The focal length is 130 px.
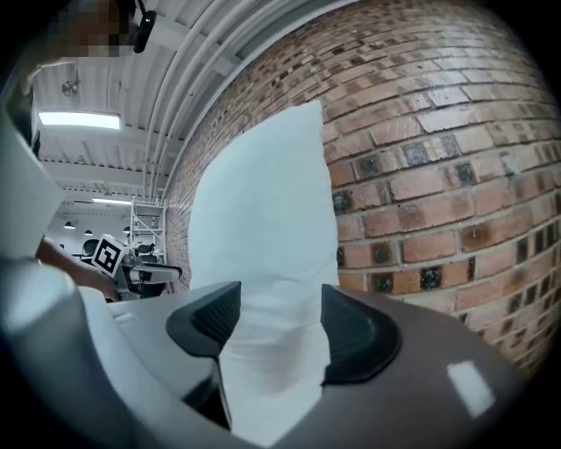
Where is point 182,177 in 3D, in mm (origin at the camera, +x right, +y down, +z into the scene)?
(-1084, -459, 1225)

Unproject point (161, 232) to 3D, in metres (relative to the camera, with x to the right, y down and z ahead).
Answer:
(-2.118, 0.238, 1.872)

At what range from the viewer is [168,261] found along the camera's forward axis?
1.74 meters

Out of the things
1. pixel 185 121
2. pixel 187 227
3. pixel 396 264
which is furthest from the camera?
pixel 185 121

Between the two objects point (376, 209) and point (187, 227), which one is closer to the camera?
point (376, 209)

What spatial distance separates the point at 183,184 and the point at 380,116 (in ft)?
5.12

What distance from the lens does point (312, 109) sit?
0.21m

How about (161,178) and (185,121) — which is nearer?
(185,121)

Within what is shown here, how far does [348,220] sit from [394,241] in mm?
100

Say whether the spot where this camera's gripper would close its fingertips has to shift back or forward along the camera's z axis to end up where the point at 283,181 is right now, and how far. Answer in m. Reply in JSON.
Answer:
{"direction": "forward", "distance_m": 0.088}

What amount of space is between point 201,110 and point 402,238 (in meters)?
2.35

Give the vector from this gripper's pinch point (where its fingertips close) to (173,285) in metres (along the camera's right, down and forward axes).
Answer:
(-1.633, 0.948, 1.448)

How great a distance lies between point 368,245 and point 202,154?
44.70 inches

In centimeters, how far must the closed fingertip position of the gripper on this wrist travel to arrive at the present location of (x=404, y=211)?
26.2

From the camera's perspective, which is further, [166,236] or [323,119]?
[166,236]

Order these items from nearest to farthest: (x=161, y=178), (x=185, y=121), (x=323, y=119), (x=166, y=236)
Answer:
(x=323, y=119)
(x=185, y=121)
(x=166, y=236)
(x=161, y=178)

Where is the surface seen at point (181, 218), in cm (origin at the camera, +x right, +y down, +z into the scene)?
(-96.7, -0.6, 111.3)

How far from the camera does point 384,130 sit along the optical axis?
0.21 meters

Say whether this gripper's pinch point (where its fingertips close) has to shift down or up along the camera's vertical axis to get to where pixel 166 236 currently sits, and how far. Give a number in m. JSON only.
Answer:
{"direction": "down", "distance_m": 0.235}

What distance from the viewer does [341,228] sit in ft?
0.90

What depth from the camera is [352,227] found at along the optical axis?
0.26 m

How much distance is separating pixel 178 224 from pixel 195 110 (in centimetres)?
158.1

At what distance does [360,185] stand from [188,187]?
50.85 inches

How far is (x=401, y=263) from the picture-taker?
19.3 centimetres

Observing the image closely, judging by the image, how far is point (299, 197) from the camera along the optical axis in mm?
194

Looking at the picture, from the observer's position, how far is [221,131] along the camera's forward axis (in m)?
0.69

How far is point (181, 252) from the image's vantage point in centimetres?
111.9
